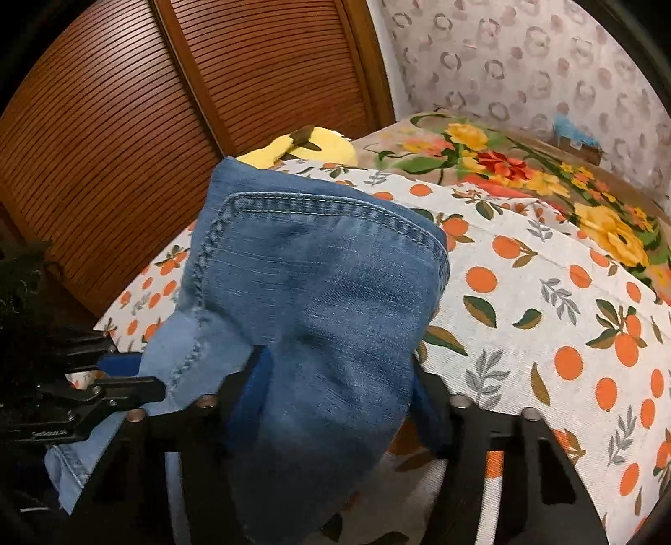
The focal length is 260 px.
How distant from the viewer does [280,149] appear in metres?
0.57

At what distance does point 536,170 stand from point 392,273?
37.32 inches

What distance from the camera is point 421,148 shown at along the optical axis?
773mm

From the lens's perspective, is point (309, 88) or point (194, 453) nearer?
point (194, 453)

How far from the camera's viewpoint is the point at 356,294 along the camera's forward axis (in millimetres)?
105

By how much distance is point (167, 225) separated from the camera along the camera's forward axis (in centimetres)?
67.3

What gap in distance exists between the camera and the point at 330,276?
10.9 cm

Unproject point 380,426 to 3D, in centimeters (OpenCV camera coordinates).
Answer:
(1.8, 5.3, 8.9)

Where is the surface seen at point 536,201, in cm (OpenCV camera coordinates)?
(40.8, -17.4, 38.4)

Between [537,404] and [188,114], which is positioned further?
[188,114]

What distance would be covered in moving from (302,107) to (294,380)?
3.103 feet

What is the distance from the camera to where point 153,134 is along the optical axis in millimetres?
510

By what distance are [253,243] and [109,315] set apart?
0.29 meters

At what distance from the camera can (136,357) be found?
145 millimetres

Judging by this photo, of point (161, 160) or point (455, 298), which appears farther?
point (161, 160)

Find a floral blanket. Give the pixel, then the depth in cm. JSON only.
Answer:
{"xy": [524, 167], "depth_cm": 65.0}

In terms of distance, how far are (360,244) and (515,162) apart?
0.95 meters

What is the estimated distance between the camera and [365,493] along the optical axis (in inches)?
3.79
